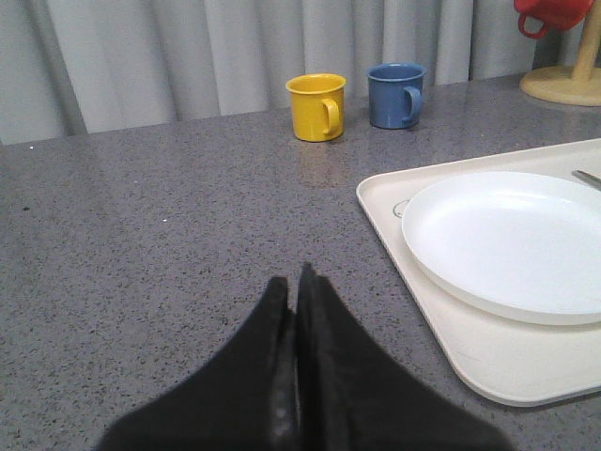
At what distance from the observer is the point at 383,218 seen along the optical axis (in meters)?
0.429

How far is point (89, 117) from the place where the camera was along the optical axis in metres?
0.683

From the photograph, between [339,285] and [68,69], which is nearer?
[339,285]

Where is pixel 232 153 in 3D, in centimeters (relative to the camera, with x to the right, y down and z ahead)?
(-8.8, -6.5, 58.8)

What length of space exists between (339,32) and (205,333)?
0.518 meters

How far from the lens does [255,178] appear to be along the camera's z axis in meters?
0.526

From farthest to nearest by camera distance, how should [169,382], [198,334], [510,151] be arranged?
[510,151] → [198,334] → [169,382]

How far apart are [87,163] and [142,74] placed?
159 millimetres

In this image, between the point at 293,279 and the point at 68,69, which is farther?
the point at 68,69

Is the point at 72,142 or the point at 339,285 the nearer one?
the point at 339,285

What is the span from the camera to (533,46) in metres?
0.748

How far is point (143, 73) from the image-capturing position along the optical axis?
2.186 ft

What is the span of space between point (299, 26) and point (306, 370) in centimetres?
66.0

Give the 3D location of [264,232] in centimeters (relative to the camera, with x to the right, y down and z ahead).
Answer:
(-3.4, 2.6, 42.7)

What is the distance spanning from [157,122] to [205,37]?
14.6cm

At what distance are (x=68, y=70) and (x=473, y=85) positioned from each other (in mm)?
606

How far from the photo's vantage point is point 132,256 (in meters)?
0.413

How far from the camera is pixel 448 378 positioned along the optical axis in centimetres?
27.8

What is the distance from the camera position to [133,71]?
0.663 metres

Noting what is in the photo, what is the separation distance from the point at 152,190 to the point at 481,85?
1.731 feet

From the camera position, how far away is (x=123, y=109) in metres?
0.687

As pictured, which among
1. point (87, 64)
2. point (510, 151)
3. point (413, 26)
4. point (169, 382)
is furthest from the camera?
point (413, 26)

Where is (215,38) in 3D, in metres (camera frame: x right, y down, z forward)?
(-0.123, -0.237, 0.662)
